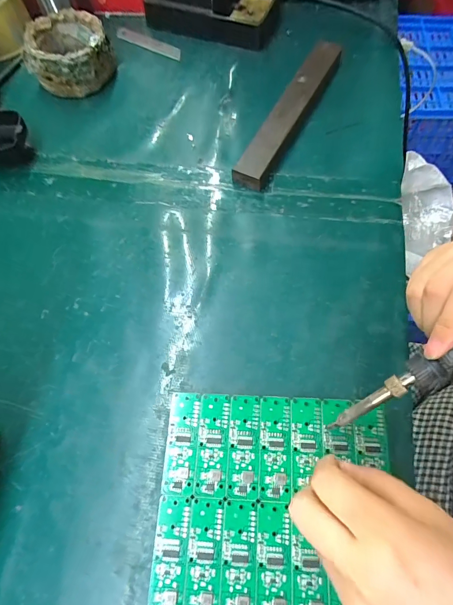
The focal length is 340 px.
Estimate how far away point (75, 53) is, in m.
0.354
